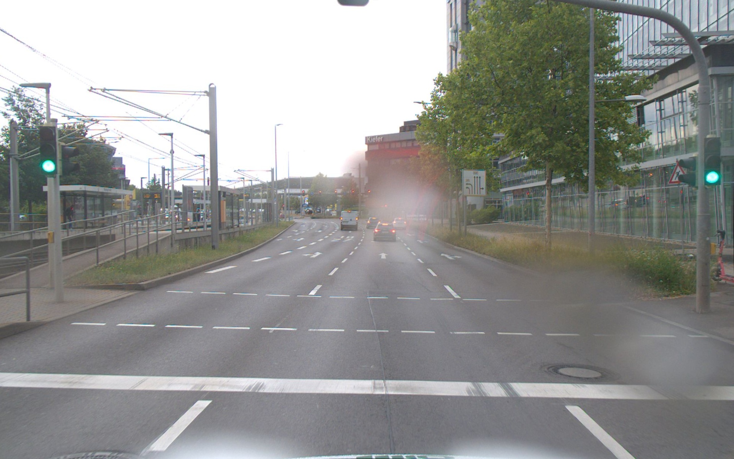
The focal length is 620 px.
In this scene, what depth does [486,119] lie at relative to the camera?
21.7 meters

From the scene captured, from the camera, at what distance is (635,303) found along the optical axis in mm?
12636

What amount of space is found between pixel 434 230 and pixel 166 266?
4553 cm

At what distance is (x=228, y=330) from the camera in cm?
889

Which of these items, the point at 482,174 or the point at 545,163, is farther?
the point at 482,174

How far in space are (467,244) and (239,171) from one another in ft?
155

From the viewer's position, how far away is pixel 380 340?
27.3ft

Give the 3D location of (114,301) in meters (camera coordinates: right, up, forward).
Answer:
(-4.84, -1.35, 11.55)

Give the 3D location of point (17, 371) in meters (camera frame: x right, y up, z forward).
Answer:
(-3.74, -1.46, 6.50)

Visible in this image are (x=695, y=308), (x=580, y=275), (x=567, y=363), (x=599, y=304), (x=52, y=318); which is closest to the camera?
(x=567, y=363)

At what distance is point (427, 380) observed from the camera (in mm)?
6227

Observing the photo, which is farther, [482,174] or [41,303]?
[482,174]

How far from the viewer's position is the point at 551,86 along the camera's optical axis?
68.3ft

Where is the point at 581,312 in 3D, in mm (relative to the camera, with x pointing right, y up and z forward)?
(3854, -1530, 11413)

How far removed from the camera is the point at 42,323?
8818 mm

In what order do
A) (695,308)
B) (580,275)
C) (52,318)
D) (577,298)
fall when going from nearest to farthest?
(52,318) < (695,308) < (577,298) < (580,275)

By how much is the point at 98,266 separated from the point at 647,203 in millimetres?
31891

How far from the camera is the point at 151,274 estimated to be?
15202 mm

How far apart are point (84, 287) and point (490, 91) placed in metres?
15.2

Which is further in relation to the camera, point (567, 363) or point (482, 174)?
point (482, 174)

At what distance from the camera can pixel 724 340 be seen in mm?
8644

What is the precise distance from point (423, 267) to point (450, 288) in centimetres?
702

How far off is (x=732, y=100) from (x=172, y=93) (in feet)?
84.5
